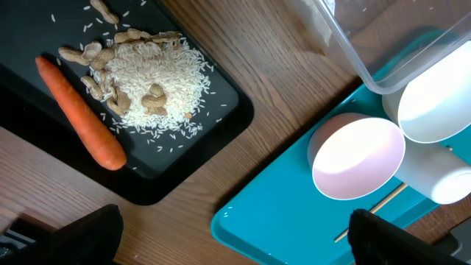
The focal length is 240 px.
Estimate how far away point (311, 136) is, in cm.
32.0
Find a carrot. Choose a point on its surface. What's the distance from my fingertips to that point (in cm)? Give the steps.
Where the fingertips would meet: pixel (234, 218), depth ≈ 9.5 cm
Carrot: pixel (79, 111), depth ≈ 24.5 cm
Forward = object depth - fingertip depth = 24.5 - 9.5 = 15.0 cm
Right of the fingertips ≈ -16.1 cm
Down from the fingertips ≈ -5.6 cm
Total distance = √(forward² + right² + down²) = √(15.0² + (-16.1)² + (-5.6)²) = 22.7 cm
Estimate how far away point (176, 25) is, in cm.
23.6
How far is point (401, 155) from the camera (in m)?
0.297
